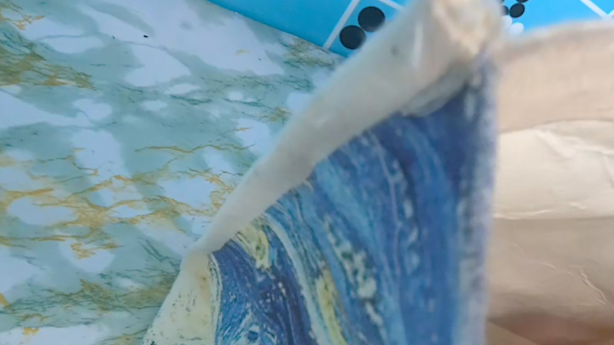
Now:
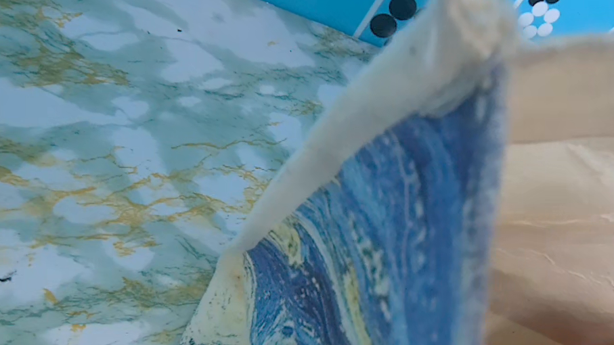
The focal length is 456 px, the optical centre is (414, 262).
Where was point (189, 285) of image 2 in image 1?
[151, 288]
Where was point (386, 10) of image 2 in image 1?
[355, 22]
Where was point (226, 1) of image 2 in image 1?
[194, 9]
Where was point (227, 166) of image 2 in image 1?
[193, 169]
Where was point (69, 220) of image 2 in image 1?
[24, 221]
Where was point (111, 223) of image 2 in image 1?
[69, 225]
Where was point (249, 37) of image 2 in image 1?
[217, 45]
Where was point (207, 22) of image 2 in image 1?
[174, 29]
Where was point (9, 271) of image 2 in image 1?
out of view
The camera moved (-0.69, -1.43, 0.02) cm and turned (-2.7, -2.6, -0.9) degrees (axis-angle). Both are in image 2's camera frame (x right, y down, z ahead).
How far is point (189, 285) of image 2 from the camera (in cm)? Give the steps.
In image 1: (151, 288)
Lens distortion: small
With the camera's turn undone = (151, 288) rotated by (2.7, 2.6, 0.9) degrees = (178, 262)
Parallax in y = 262 − 285 = -23 px
Pixels from centre = 262 − 262 = 0 px
Depth = (focal length × move down − pixels from centre × move ahead) / parallax = (456 × (-1.43) − 0 × 0.02) / (-23) = (-652.08 − 0) / (-23) = -652.08 / (-23) = 28.4 cm
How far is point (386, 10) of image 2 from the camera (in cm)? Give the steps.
In image 1: (355, 22)
Lens distortion: small, but non-square pixels can throw off triangulation
Estimated depth ≈ 41.1 cm
